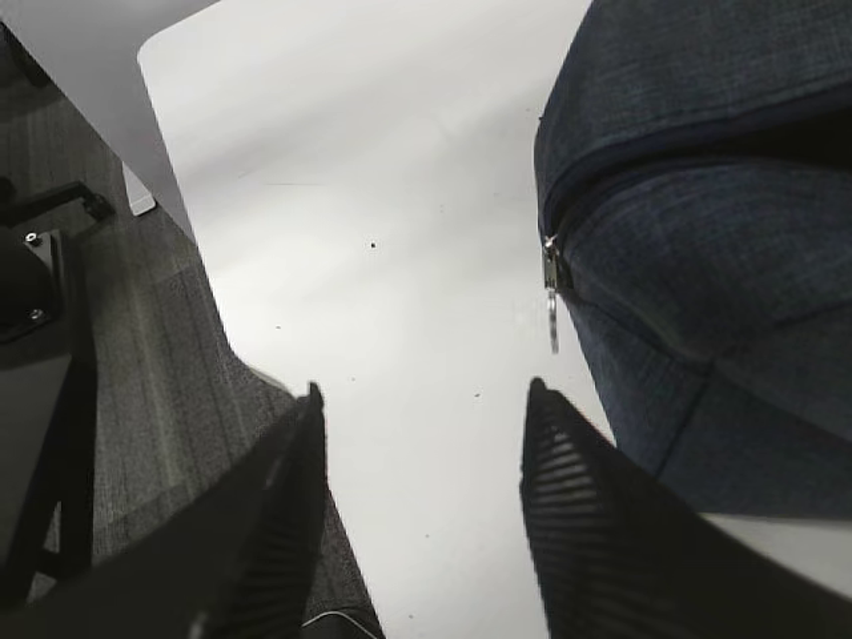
Prompt: If one sentence says the lunch bag at 719,265 is not left of centre and another says the lunch bag at 719,265 is not right of centre, which sentence is wrong, the second or the first?
Response: The second

Prompt: To keep clear of the zipper slider at 549,264, should the operator jog the gripper to the left or right, as seen in the camera image?
Response: Left

